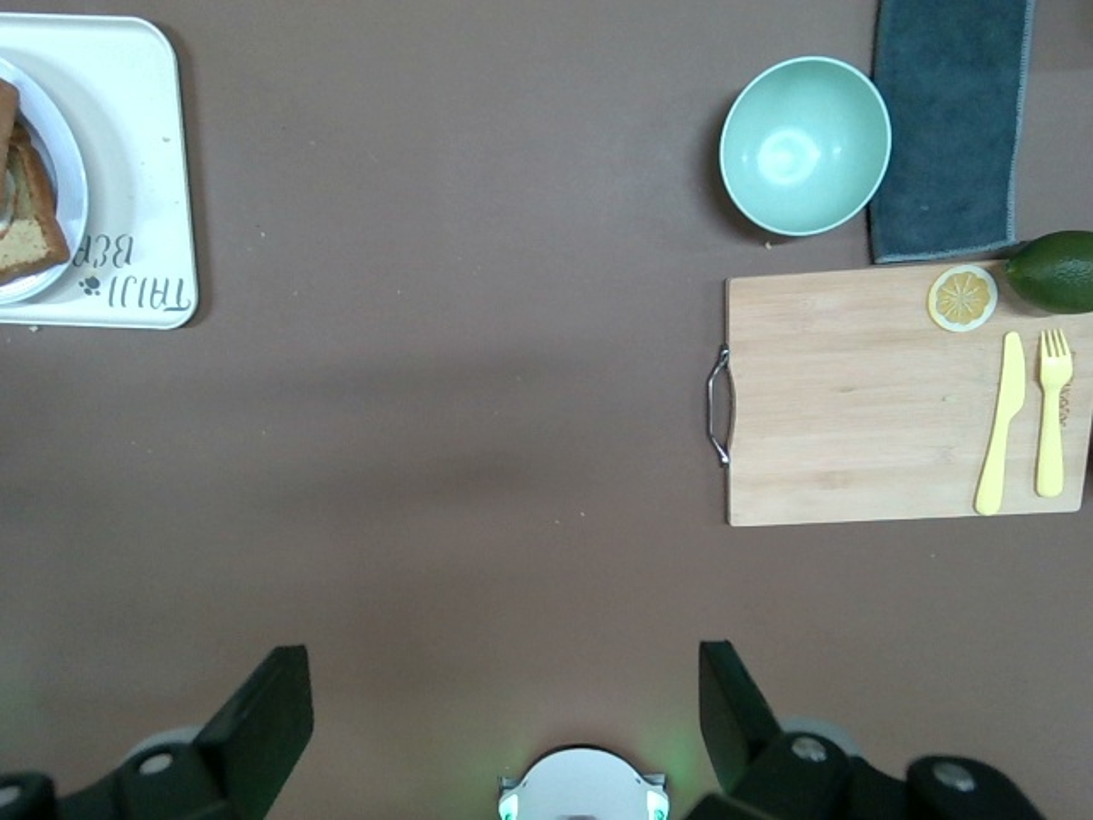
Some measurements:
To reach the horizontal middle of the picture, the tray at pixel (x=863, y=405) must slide left.
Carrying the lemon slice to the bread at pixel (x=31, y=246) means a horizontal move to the left in the frame.
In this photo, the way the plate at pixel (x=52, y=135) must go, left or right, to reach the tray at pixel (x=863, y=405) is right.
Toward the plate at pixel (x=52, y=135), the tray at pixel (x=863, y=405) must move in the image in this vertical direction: up.
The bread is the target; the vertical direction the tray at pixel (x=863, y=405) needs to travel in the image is up.
